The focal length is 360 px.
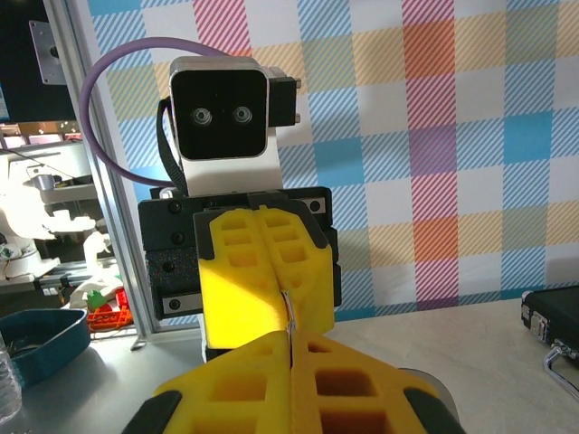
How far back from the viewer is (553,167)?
0.67m

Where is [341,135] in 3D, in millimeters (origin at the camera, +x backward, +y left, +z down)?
(-649, -103, -152)

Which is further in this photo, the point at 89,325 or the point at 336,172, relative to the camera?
the point at 89,325

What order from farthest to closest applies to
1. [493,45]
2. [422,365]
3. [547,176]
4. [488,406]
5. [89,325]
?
[89,325] > [547,176] > [493,45] > [422,365] > [488,406]

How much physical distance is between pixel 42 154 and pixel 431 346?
887mm

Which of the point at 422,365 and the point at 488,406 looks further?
the point at 422,365

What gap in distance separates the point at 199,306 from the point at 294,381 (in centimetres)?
12.7

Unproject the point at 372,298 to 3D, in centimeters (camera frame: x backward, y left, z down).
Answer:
(-73.6, -18.0, 16.7)

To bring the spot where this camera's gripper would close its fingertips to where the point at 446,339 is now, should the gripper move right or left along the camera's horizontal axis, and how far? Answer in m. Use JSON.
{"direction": "right", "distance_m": 0.265}

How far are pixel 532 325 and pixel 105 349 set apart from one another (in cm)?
75.7

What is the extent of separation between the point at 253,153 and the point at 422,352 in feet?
1.69

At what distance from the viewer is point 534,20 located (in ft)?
1.97

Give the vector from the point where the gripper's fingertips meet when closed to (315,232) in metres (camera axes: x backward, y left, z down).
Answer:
(-0.054, -0.011, -0.029)

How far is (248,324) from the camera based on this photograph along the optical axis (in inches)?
4.46

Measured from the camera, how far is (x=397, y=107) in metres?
0.64

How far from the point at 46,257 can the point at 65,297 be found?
210mm

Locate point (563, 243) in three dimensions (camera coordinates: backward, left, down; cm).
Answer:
(-70.7, -55.8, 5.1)

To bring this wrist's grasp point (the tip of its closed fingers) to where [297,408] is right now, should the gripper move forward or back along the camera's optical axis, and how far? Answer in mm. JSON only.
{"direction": "back", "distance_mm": 34}

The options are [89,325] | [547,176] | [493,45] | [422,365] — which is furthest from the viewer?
[89,325]

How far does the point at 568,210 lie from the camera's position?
2.260ft

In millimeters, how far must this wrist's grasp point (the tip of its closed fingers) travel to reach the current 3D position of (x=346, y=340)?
570

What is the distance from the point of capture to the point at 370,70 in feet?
2.03

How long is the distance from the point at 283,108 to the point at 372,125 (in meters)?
0.51

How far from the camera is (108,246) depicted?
1.12 m

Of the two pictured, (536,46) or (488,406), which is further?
(536,46)

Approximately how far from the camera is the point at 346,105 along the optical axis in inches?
25.00

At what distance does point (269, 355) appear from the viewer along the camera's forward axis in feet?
0.25
